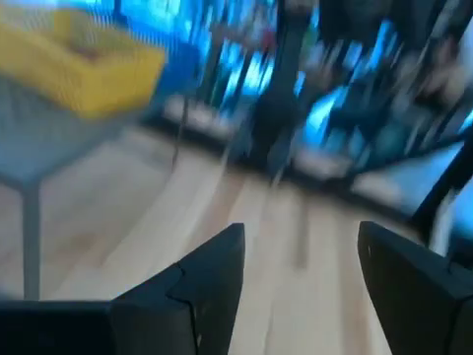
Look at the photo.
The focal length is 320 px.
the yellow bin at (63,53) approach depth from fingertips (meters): 0.190
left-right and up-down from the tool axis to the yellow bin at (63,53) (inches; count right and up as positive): (-7.5, 2.6)
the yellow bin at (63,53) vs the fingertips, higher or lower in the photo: higher
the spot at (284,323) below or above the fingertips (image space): below
